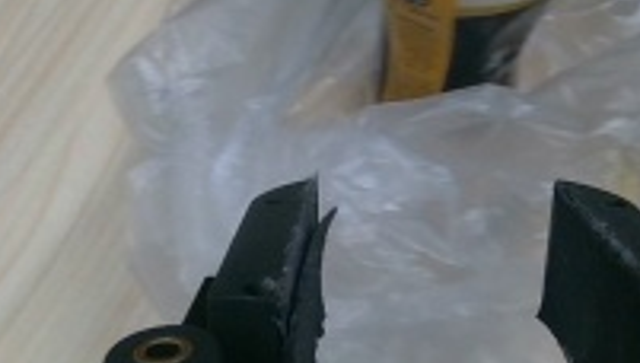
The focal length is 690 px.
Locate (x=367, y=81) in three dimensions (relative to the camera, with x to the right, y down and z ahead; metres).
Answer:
(0.018, -0.037, 0.256)

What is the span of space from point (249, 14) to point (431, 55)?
7.2cm

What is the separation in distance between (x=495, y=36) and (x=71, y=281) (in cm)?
18.7

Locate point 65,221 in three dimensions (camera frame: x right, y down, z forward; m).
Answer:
(-0.103, 0.016, 0.290)

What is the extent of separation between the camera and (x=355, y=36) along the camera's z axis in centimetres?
25.6

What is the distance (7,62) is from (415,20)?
21.0 cm

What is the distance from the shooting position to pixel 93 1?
339 millimetres

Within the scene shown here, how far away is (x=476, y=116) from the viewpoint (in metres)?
0.22

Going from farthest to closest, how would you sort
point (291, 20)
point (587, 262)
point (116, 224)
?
1. point (116, 224)
2. point (291, 20)
3. point (587, 262)

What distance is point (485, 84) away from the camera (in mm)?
224

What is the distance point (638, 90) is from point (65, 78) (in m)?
0.25

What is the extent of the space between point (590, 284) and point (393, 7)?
0.443ft

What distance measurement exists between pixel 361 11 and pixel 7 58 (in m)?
0.17

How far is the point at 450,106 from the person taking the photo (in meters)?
0.22

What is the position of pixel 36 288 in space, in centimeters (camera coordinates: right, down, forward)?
(-11.0, 4.2, 27.8)

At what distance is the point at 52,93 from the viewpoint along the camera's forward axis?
1.039 feet

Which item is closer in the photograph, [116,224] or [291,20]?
[291,20]

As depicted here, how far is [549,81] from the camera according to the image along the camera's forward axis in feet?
0.93

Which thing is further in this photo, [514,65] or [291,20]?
[291,20]

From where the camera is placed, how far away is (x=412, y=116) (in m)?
0.22

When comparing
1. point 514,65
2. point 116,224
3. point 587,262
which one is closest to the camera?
point 587,262

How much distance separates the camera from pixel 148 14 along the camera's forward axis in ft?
1.09
